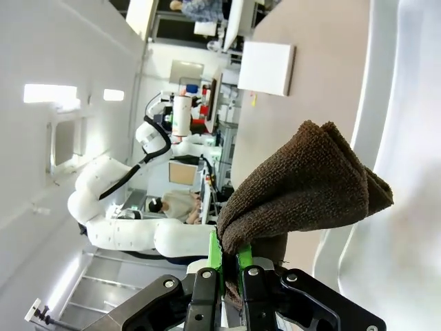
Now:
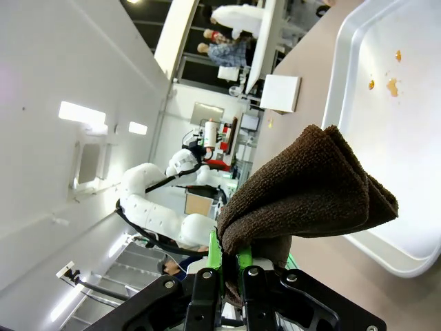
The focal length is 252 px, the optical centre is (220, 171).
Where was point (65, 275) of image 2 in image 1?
[35, 315]
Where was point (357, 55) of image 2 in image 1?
[413, 35]
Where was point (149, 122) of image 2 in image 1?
[125, 86]
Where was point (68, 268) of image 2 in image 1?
[35, 309]
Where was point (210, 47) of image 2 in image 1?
[183, 3]
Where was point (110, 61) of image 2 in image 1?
[75, 31]
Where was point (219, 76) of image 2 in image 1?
[195, 32]
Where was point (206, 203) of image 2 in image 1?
[190, 170]
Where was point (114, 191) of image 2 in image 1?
[96, 164]
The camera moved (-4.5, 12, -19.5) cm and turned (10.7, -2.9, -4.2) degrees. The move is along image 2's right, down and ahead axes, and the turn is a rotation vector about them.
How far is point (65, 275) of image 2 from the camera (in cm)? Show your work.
In image 1: (35, 315)
Lens distortion: too large to triangulate
Depth by eye ≈ 58.9 cm
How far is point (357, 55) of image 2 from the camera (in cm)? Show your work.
In image 1: (413, 35)
Lens distortion: too large to triangulate
Depth by eye ≈ 35.8 cm
